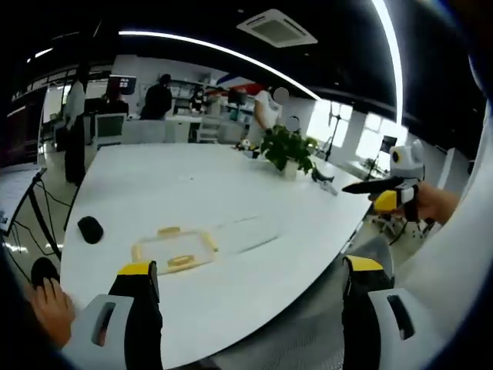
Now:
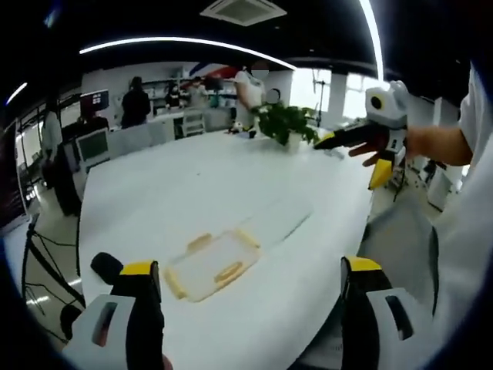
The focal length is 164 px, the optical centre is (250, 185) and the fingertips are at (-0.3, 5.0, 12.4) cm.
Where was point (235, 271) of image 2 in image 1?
[187, 262]
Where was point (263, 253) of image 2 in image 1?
[219, 257]
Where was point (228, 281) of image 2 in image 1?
[180, 269]
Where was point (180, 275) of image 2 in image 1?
[144, 252]
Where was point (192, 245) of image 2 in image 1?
[161, 232]
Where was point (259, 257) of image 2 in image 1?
[214, 258]
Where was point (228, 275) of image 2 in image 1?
[180, 263]
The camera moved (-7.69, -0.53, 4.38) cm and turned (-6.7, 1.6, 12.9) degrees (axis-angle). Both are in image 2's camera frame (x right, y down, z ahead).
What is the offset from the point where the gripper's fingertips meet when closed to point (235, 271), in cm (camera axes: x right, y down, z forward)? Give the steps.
In image 1: (187, 262)
Lens distortion: too large to triangulate
Depth ≈ 27.4 cm
Right of the camera ≈ -2.8 cm
Down from the camera ≈ 16.0 cm
Offset = (right, down, depth) − fingertips = (-2.8, 16.0, 27.4) − (-0.3, 5.0, 12.4) = (-2.5, 11.0, 15.0) cm
Between the fingers? no
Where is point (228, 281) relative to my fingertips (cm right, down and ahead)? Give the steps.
In image 1: (180, 269)
Lens distortion: too large to triangulate
Depth ≈ 26.5 cm
Right of the camera ≈ -4.1 cm
Down from the camera ≈ 17.8 cm
Offset = (right, down, depth) − fingertips = (-4.1, 17.8, 26.5) − (-0.3, 5.0, 12.4) = (-3.8, 12.8, 14.1) cm
Between the fingers? no
